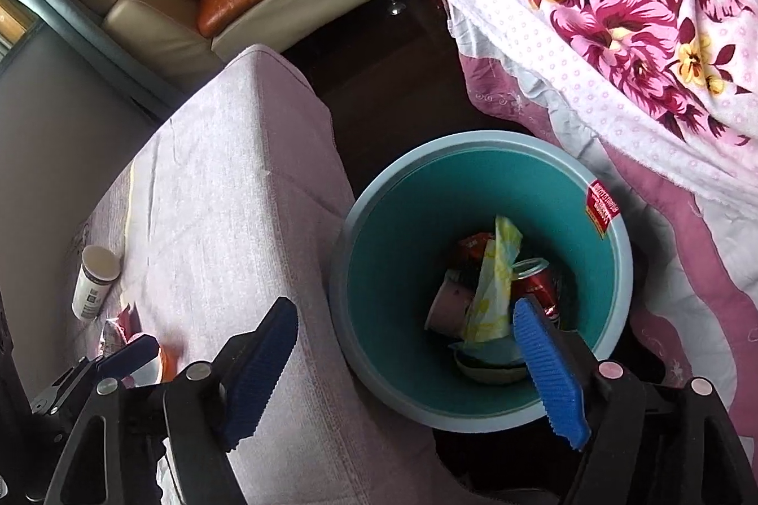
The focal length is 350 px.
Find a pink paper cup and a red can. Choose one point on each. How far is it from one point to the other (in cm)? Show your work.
Pink paper cup: pixel (449, 306), depth ≈ 37.9 cm
Red can: pixel (539, 286), depth ≈ 34.1 cm
Offset in the image plane ≈ 9.6 cm
Depth offset = 37.9 - 34.1 = 3.8 cm
Total distance = √(offset in the image plane² + depth offset²) = √(9.6² + 3.8²) = 10.3 cm
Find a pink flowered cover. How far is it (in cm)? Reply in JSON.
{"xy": [666, 18], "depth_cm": 13.9}
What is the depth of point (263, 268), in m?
0.24
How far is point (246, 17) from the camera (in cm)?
84.2
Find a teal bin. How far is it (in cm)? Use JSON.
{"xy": [390, 244], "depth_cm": 33.7}
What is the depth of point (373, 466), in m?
0.17
